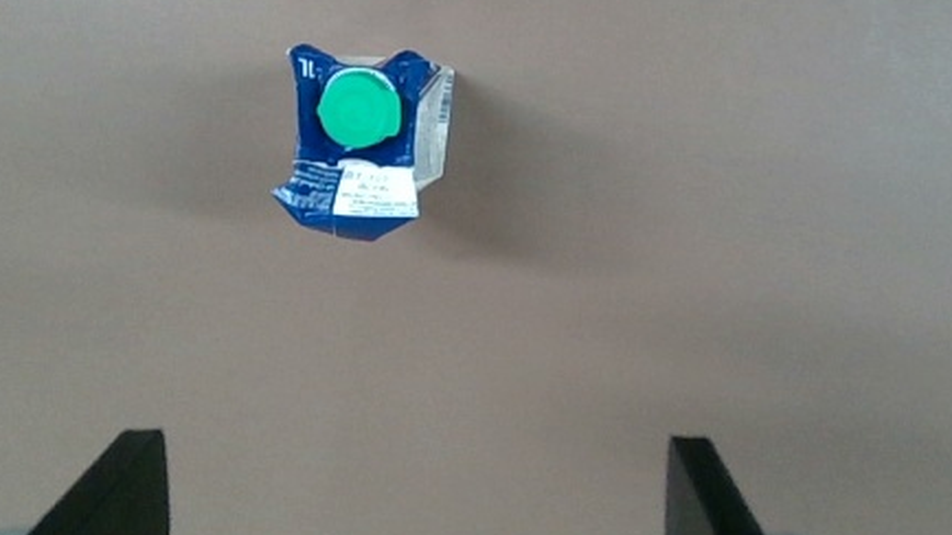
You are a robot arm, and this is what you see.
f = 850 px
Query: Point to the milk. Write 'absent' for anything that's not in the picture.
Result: (360, 145)
